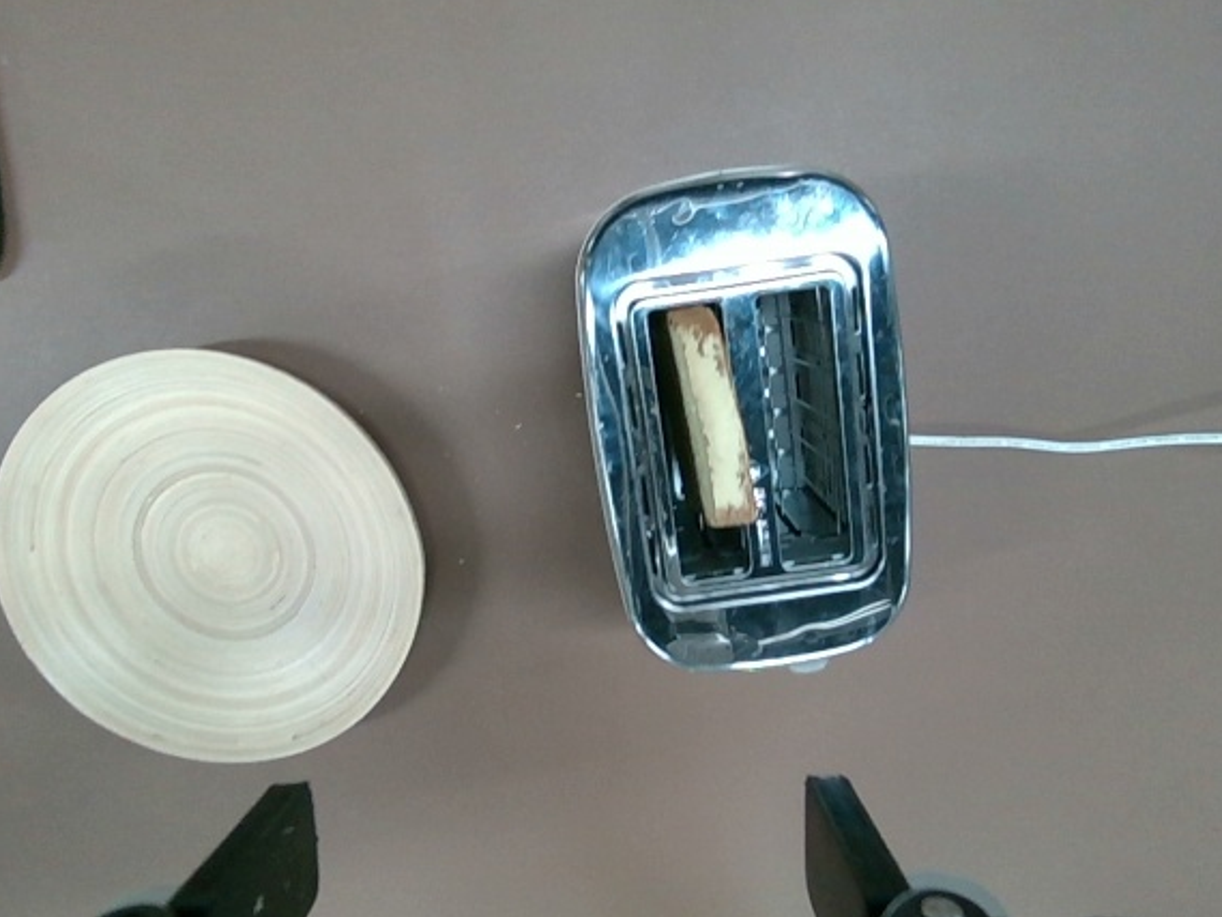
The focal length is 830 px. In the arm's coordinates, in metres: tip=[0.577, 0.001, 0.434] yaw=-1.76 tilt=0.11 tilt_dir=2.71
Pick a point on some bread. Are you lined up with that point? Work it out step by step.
Bread: at (711, 411)
Spot straight below the gripper: (604, 491)
Offset right in the picture ≈ 0.049 m
Offset up in the picture ≈ 0.046 m
Picture right, in the arm's axes = (cos(yaw), sin(yaw)) = (cos(-1.76), sin(-1.76)) = (-0.188, -0.982)
Picture up, in the arm's axes = (-sin(yaw), cos(yaw)) = (0.982, -0.188)
Move = offset right · picture right + offset up · picture up = 0.049 · (-0.188, -0.982) + 0.046 · (0.982, -0.188) = (0.036, -0.057) m
New position = tip + move = (0.577, 0.001) + (0.036, -0.057) = (0.613, -0.056) m
Length of the move = √(0.036² + (-0.057)²) = 0.067 m
Lined up (within 0.02 m)? 0.067 ≥ 0.02, so no
